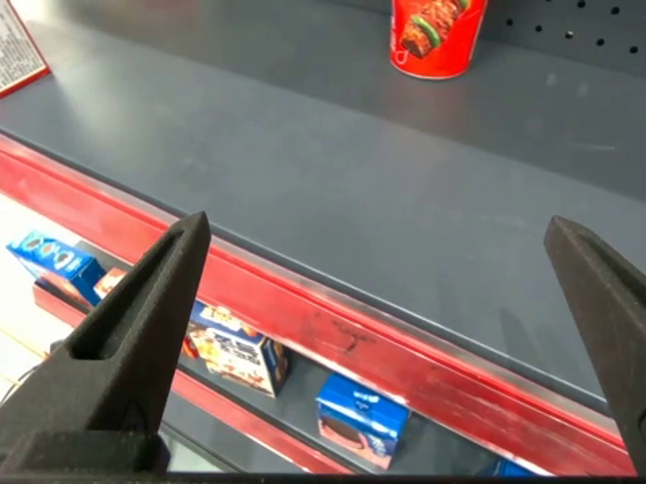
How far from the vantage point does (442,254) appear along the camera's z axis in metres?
0.240

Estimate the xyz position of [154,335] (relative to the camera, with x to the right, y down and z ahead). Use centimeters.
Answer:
(-3.2, 1.8, 8.7)

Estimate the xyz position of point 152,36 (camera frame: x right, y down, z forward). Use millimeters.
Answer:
(-145, -176, 384)

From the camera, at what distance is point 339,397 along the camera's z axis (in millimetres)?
443

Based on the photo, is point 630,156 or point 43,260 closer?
point 630,156

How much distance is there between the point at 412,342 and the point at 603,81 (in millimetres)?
277

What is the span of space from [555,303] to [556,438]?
6.5cm

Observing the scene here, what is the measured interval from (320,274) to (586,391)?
0.446 feet

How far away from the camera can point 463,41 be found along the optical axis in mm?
315

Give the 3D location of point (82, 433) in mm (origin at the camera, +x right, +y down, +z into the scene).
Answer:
(-33, 26, 63)

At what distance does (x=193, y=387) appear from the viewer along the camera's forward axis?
0.599 metres

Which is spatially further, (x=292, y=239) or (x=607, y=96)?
(x=607, y=96)

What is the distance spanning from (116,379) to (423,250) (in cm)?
19.2

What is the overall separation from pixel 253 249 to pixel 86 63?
240mm

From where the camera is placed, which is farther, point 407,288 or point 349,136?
point 349,136

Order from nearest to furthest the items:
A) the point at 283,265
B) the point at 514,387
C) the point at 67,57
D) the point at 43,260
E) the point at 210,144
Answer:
the point at 514,387 → the point at 283,265 → the point at 210,144 → the point at 67,57 → the point at 43,260

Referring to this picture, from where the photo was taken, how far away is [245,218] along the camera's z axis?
259 mm

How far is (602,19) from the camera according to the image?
12.79 inches

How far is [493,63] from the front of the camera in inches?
13.67

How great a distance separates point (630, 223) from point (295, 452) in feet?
1.506

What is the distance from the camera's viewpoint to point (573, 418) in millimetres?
183

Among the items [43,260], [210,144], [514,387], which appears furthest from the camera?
[43,260]

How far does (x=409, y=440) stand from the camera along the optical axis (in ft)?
1.692
